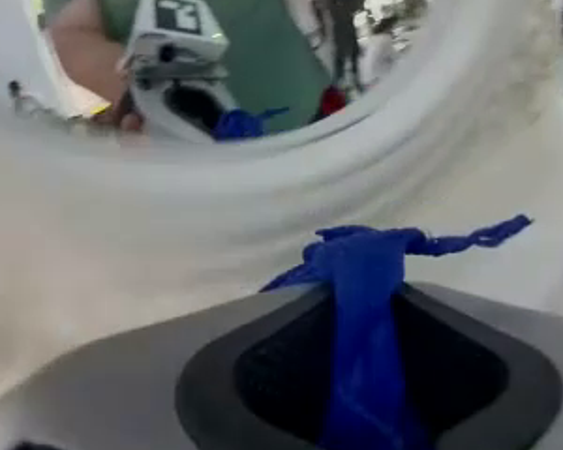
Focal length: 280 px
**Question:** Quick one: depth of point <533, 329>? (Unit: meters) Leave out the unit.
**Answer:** 0.059

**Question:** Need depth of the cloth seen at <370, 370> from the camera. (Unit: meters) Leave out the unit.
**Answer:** 0.104

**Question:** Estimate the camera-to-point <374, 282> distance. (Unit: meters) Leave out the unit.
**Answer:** 0.104

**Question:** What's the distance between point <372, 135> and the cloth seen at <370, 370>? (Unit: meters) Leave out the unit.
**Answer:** 0.115

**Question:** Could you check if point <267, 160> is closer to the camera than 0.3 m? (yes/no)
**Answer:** yes

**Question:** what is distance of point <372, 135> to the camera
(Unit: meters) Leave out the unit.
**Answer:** 0.146

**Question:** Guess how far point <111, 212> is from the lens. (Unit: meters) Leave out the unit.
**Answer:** 0.117

